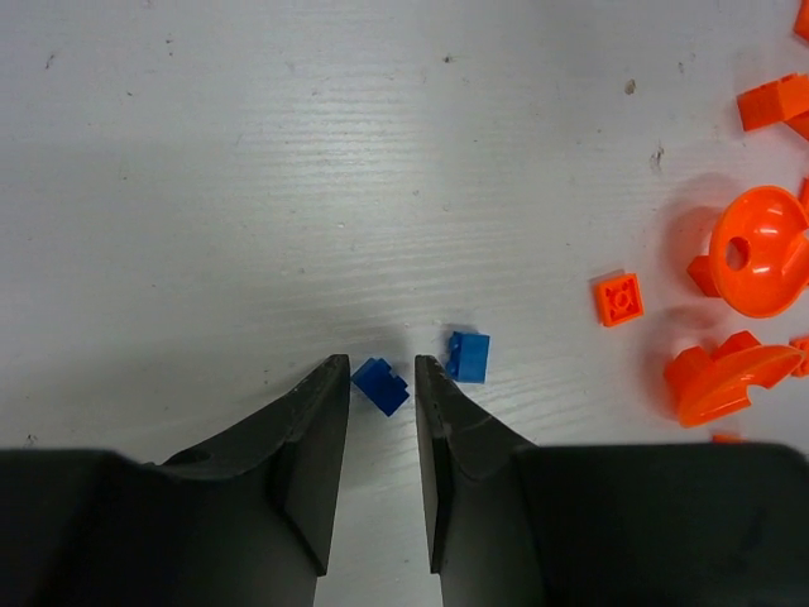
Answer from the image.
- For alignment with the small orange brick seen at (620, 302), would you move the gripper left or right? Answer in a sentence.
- Compared with the jaws, the small orange brick seen at (620, 302) is off to the right.
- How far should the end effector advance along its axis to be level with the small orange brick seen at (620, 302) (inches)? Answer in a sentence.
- The forward distance from the fingertips along the tool axis to the small orange brick seen at (620, 302) is 1.3 in.
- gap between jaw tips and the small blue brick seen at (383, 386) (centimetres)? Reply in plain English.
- Straight-line range from the fingertips to the small blue brick seen at (383, 386): 0.8 cm.
